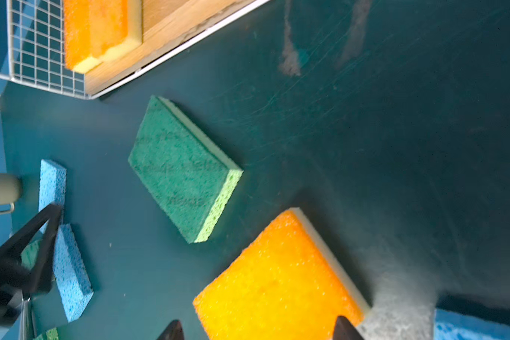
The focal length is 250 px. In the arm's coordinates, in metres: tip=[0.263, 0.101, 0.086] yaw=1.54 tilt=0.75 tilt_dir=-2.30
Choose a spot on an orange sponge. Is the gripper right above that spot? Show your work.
Orange sponge: pixel (276, 293)
Going straight down, the gripper lands at: (314, 287)
Offset right in the image ≈ -0.026 m
Offset up in the image ≈ -0.009 m
Image right, in the arm's axes = (cos(yaw), sin(yaw)) = (cos(1.54), sin(1.54)) = (0.031, 1.000)
Image up, in the arm's axes = (-sin(yaw), cos(yaw)) = (-1.000, 0.031)
Move = offset right × image right + offset up × image up = -0.026 × (0.031, 1.000) + (-0.009) × (-1.000, 0.031) = (0.008, -0.026) m
Target = tip + move = (0.263, 0.101) + (0.008, -0.026) = (0.271, 0.075) m
Length of the move = √(0.008² + (-0.026)²) = 0.027 m
Lined up (within 0.02 m)? 0.027 ≥ 0.02, so no
